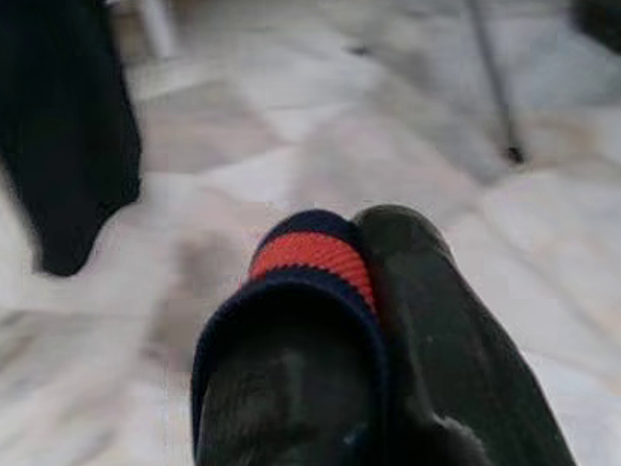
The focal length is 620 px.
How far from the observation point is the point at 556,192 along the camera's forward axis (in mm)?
1003

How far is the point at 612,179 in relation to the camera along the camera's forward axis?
1.01m

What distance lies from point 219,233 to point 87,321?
10.02 inches

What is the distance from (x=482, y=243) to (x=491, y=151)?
0.643ft

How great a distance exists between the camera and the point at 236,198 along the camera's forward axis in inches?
41.69

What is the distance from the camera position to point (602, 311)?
88.1cm

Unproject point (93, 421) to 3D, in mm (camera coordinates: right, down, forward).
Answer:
(-307, 266, 831)

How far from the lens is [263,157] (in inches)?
44.00

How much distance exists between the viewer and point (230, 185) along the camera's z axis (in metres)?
1.08

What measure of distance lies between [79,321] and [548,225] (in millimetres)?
741

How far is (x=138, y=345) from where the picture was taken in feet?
2.93

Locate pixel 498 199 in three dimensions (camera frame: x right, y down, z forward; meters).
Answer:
(0.298, -0.052, 1.002)

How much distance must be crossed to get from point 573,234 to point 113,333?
715 millimetres

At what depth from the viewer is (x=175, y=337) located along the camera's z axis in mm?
897

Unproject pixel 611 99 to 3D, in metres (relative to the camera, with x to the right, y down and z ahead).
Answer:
(0.523, -0.232, 1.120)

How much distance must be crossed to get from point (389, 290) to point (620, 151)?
109.8 cm

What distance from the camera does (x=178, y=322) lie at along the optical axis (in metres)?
0.91

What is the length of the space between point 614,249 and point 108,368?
30.22 inches
